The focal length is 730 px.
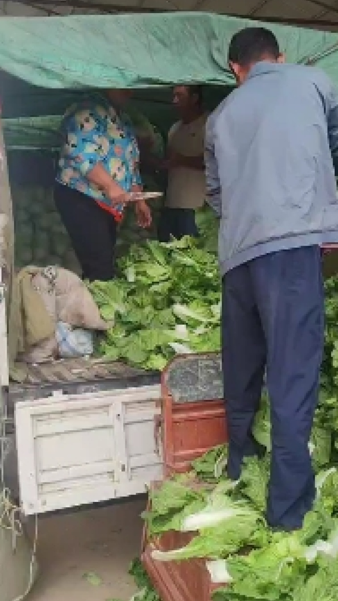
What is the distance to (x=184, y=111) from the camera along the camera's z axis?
533cm

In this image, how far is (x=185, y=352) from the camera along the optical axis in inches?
146

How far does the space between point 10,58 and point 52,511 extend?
6.94 ft

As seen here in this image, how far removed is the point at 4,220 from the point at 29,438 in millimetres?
1009

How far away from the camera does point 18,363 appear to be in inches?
151

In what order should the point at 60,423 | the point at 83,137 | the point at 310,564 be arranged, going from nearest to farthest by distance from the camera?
the point at 310,564 < the point at 60,423 < the point at 83,137

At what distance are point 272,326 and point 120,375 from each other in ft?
3.71

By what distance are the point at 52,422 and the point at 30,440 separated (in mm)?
138

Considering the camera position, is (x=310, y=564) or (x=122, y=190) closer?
(x=310, y=564)

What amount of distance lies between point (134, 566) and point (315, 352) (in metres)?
1.90

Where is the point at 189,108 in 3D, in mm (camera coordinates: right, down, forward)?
(147, -1395, 5268)

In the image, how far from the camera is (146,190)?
602cm

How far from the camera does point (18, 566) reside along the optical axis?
367 centimetres

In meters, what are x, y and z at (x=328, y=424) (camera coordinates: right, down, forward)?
(0.70, 0.55, 3.23)

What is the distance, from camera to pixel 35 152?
21.3 ft

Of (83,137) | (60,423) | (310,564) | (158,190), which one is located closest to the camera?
(310,564)

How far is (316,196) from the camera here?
2756mm

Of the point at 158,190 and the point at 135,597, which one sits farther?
the point at 158,190

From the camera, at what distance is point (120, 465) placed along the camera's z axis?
3.50 m

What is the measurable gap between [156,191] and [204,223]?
135cm

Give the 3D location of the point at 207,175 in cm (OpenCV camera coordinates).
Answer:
(17, -56, 325)

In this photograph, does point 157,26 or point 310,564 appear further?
point 157,26

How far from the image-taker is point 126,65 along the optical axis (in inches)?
140
